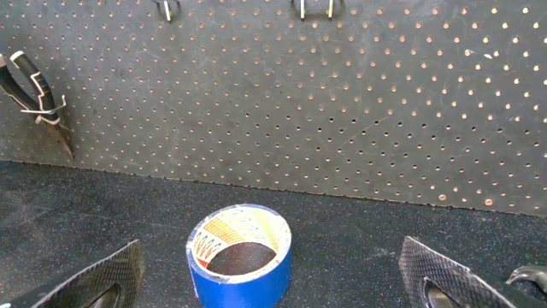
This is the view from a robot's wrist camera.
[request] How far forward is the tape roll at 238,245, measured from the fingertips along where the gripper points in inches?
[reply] Around 4.8 in.
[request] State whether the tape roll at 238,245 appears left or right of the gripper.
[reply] Left.
